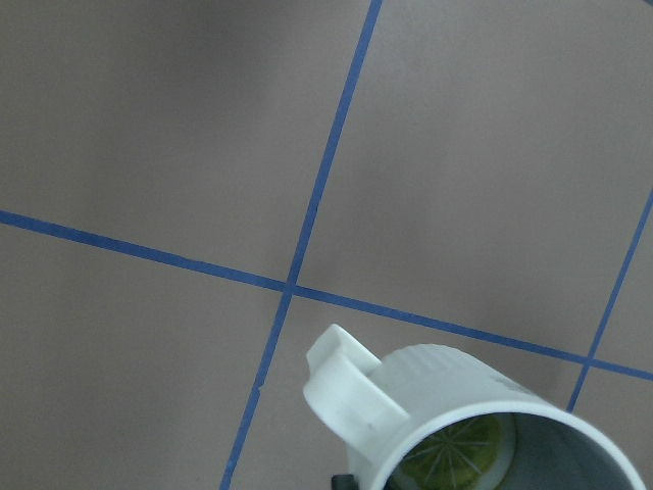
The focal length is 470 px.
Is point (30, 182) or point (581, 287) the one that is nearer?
point (30, 182)

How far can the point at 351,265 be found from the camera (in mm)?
464

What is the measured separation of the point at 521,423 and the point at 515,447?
11 millimetres

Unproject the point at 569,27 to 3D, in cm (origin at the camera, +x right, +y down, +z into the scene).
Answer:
(25.1, -22.7, 48.6)

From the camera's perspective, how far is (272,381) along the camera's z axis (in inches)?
18.22

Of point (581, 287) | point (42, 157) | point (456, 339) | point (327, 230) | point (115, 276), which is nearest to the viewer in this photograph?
point (42, 157)

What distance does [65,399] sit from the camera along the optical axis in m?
0.41

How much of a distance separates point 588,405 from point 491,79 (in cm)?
42.1

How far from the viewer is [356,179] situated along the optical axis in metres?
0.45

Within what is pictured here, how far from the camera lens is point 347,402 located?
160mm

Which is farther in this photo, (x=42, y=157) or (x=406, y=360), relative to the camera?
(x=42, y=157)

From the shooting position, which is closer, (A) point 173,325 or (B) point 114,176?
(B) point 114,176

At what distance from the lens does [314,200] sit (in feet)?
1.45

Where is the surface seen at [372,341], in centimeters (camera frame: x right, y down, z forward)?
(4.8, 9.7, 48.7)

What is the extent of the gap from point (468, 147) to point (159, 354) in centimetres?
35.7

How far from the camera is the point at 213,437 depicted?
0.46 meters

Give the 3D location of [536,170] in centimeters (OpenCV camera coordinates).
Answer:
(22.4, -8.1, 50.6)

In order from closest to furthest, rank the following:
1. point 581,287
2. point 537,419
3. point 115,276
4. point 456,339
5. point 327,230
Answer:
1. point 537,419
2. point 115,276
3. point 327,230
4. point 456,339
5. point 581,287

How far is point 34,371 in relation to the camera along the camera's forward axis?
0.40 m

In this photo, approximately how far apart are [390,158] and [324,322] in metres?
0.17

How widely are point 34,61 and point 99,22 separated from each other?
0.06 metres

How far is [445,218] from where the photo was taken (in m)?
0.48

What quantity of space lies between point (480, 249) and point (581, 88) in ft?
0.67
